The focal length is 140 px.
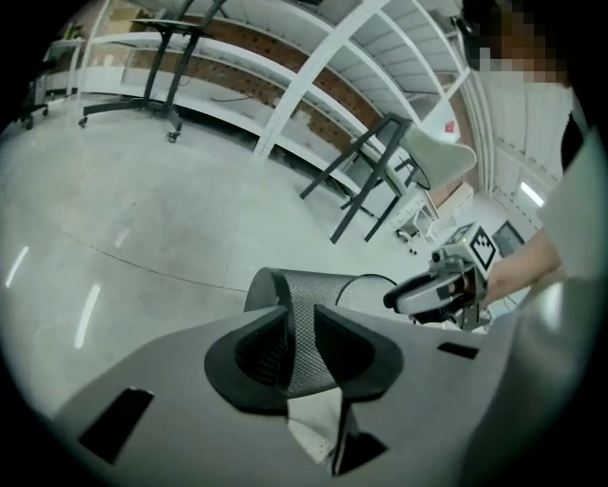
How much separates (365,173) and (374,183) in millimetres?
1026

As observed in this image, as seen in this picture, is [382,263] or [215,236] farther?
[382,263]

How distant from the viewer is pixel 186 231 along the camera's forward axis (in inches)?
12.37

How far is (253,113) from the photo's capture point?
3.553ft

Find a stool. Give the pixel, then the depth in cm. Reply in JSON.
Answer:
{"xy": [418, 157], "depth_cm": 41.8}

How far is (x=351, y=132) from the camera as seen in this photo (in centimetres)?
129.5

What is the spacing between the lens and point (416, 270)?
1451 mm

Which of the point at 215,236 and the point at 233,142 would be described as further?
the point at 233,142

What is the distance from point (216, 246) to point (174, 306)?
0.175 meters

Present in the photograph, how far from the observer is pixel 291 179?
94.8 centimetres

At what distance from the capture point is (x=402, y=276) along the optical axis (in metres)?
1.017

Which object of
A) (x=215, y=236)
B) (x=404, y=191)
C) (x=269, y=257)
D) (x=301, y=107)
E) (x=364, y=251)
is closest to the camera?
(x=215, y=236)

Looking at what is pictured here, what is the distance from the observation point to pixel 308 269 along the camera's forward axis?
47.7 centimetres

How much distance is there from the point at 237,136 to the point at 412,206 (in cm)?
224.7

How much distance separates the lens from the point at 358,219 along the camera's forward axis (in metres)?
1.229

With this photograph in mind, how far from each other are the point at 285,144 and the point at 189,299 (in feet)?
3.464

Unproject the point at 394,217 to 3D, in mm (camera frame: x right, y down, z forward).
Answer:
(1322, -336, 1817)

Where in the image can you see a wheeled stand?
(162, 58)

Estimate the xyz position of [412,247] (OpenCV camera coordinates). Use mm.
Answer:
(1759, 107, 1941)
